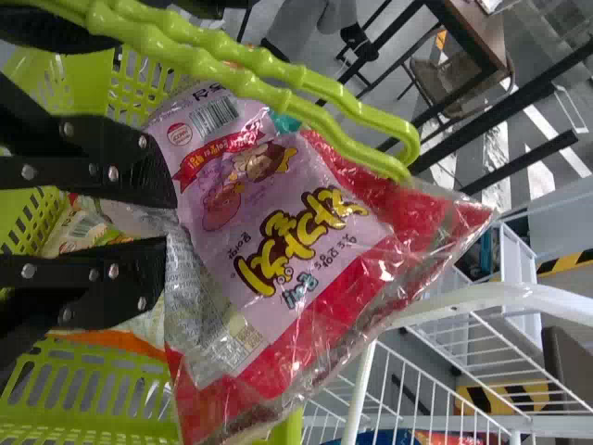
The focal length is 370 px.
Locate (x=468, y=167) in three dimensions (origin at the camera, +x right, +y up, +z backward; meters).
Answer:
(1.368, 0.434, -2.967)

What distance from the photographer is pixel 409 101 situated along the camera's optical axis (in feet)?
8.960

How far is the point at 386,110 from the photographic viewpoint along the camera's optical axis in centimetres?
249.9

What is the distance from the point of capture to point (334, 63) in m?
2.301

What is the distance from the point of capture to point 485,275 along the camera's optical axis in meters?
2.136

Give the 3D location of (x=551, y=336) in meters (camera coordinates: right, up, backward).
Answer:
(0.715, -0.330, -1.030)

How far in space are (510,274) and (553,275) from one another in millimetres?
330

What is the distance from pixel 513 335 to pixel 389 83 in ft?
6.237

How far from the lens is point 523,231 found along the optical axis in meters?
2.094

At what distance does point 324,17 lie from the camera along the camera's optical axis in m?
1.708

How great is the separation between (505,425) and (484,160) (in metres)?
3.169

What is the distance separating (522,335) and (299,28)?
169.9cm

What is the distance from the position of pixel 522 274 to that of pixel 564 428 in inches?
57.59

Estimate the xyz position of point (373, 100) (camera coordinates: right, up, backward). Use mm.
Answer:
(494, 811, -2461)

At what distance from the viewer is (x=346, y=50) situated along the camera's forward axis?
2318 millimetres

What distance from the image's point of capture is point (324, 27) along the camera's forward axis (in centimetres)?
175.6

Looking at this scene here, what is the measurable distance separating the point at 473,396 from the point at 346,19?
75.16 inches

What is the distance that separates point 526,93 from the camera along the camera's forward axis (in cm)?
161.0
